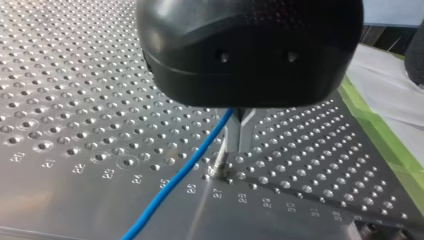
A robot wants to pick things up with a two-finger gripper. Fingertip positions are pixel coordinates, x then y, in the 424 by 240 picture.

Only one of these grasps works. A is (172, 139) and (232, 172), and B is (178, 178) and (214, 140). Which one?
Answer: B

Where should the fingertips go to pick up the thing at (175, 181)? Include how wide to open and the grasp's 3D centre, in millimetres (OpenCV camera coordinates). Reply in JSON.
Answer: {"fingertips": [[169, 164], [222, 150]], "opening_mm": 52, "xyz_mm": [-14, 22, 243]}

